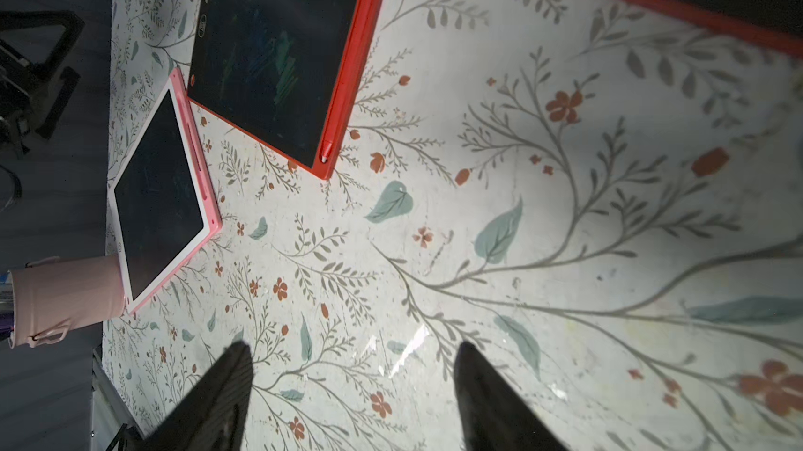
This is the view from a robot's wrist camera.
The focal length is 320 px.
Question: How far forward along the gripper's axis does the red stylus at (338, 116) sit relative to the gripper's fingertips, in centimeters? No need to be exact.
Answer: 14 cm.

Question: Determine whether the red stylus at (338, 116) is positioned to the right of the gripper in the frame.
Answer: No.

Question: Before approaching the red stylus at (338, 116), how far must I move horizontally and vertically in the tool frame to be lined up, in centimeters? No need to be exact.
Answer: Left: 1 cm / up: 3 cm.

